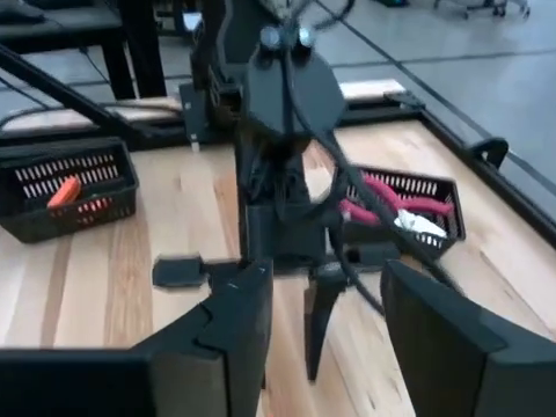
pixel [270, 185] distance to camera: 25.8 cm.
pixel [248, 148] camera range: 27.2 cm.
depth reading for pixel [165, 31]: 339.4 cm.
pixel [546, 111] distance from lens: 272.3 cm.
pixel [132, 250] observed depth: 44.9 cm.
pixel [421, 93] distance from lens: 287.2 cm.
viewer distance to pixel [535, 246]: 46.9 cm.
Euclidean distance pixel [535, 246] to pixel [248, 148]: 41.4 cm.
